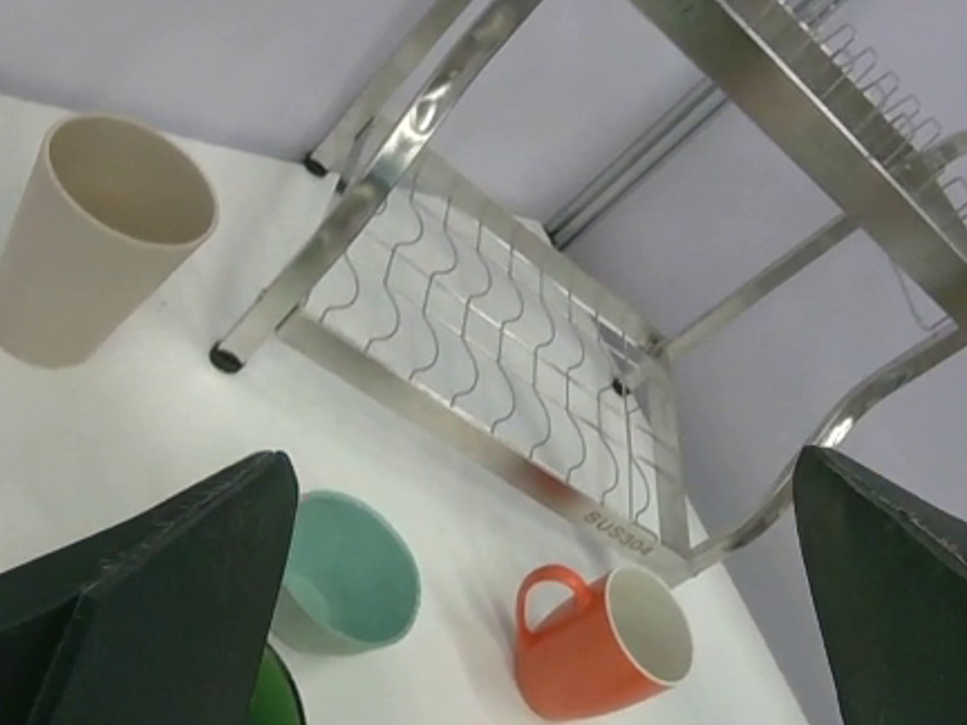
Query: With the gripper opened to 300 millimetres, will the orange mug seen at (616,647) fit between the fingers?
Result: yep
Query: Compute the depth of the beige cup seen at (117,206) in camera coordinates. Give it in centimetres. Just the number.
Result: 48
